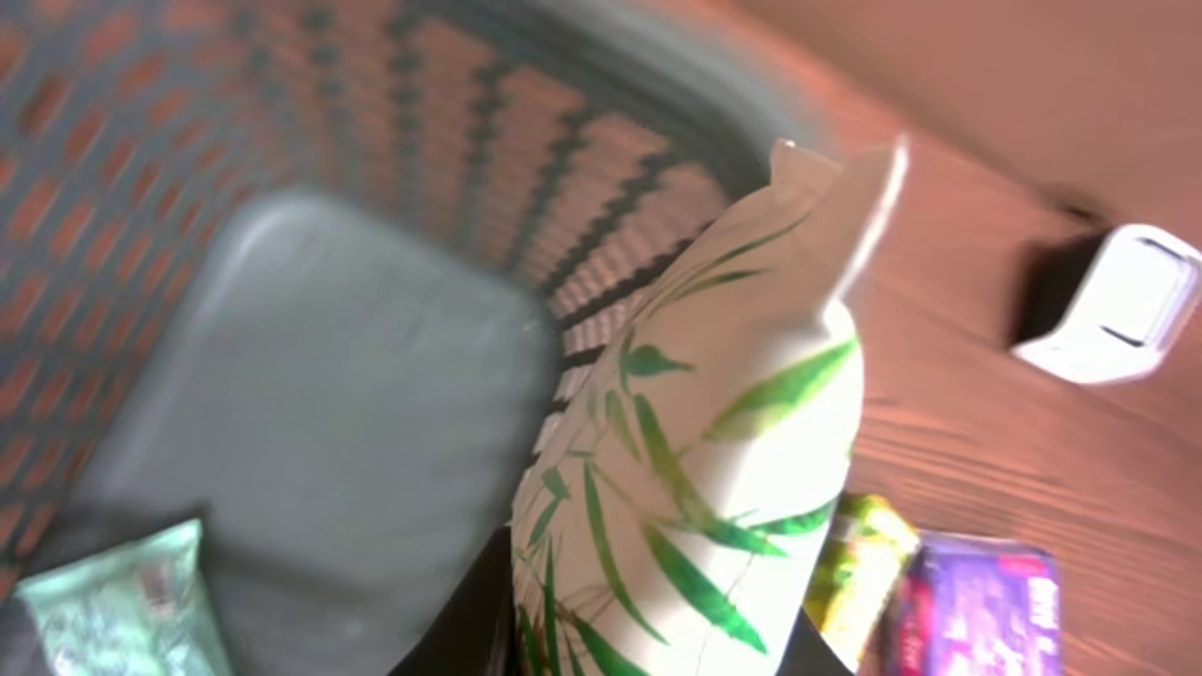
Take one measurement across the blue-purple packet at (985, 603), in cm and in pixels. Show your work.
True span ~ 12.7 cm
Edges: (894, 603), (1058, 603)
Span in pixels = 1058 - 894 = 164 px
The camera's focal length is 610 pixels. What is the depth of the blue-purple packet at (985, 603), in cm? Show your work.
Depth = focal length * true span / span in pixels = 610 * 12.7 / 164 = 47.2 cm
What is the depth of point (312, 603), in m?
0.368
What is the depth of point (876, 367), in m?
0.519
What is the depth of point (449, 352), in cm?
40.6
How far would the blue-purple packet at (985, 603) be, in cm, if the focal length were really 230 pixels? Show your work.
Depth = focal length * true span / span in pixels = 230 * 12.7 / 164 = 17.8 cm
